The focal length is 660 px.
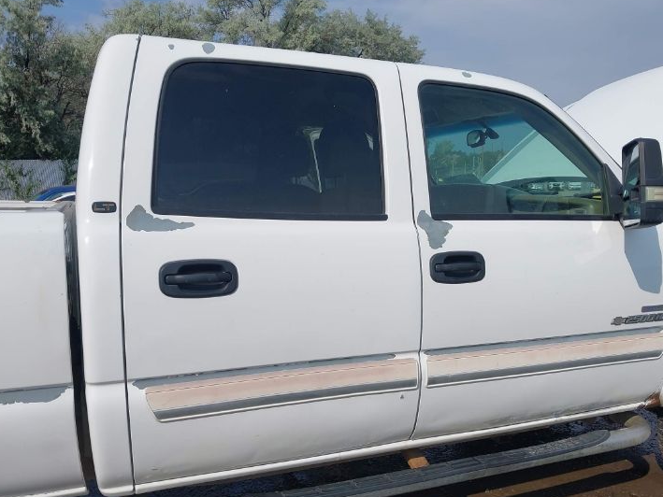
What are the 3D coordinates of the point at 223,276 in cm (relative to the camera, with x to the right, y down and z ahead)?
(-37, 10, 226)

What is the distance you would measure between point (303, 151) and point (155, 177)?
592mm

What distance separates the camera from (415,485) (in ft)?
8.64

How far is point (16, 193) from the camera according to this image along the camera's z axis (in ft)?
72.3

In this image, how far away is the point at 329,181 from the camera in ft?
8.57

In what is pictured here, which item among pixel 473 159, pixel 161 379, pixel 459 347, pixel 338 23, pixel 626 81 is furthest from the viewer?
pixel 338 23

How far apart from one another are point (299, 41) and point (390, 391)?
2875 centimetres

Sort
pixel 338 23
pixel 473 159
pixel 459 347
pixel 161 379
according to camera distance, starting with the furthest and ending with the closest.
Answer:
pixel 338 23 > pixel 473 159 > pixel 459 347 > pixel 161 379

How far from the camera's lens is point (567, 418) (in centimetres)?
301

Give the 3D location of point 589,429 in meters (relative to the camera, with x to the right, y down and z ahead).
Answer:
(1.62, 1.13, 4.06)

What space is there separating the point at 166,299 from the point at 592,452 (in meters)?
2.06

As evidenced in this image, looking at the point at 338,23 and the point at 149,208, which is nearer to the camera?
the point at 149,208

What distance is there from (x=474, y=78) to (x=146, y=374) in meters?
1.87

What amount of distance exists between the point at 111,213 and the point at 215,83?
0.64 meters

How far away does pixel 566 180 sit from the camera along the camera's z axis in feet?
10.2

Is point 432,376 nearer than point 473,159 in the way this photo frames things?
Yes

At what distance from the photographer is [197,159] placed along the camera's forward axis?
2.41 meters

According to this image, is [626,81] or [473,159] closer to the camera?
[473,159]

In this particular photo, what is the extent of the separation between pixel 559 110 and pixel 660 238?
30.1 inches

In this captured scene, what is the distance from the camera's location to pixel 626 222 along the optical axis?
2.92 m

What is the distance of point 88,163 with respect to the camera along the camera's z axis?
7.37 feet

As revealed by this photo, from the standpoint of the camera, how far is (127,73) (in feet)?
7.71

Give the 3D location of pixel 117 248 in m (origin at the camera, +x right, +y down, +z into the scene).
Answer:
(-0.69, 0.00, 2.16)
